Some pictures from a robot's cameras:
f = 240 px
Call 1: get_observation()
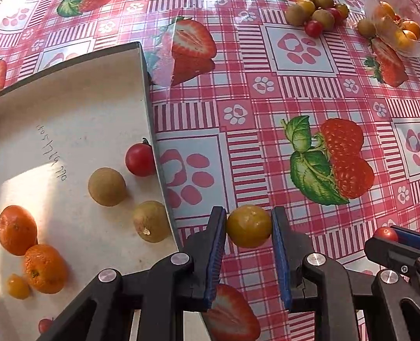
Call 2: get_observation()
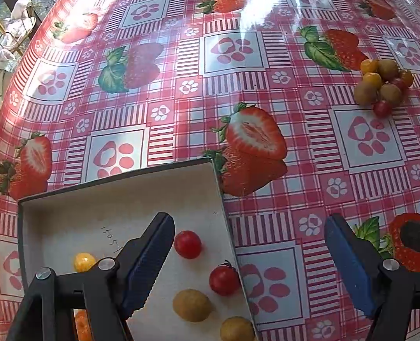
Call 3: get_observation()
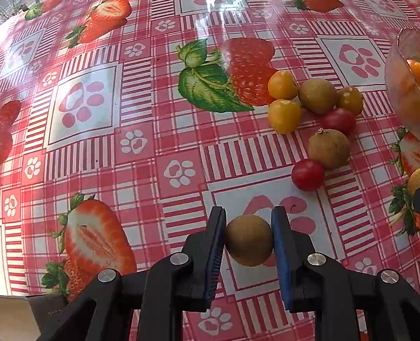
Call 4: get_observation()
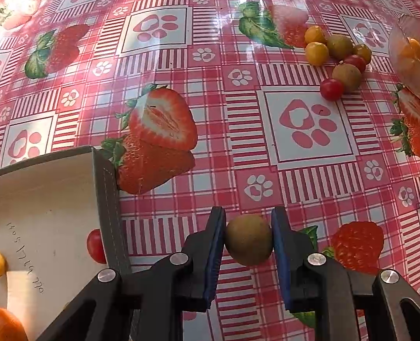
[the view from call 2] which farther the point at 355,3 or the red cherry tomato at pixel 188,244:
The point at 355,3.
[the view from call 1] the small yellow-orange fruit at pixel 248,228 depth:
11.1 cm.
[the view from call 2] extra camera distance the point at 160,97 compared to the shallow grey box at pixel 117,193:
4.2 cm.
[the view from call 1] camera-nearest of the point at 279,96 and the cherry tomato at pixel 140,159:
The cherry tomato at pixel 140,159.
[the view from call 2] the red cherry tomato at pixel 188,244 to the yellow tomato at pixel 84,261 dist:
9.7 cm.
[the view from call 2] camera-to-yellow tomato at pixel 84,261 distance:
17.7 cm.
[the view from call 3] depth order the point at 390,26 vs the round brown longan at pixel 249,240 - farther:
The point at 390,26.
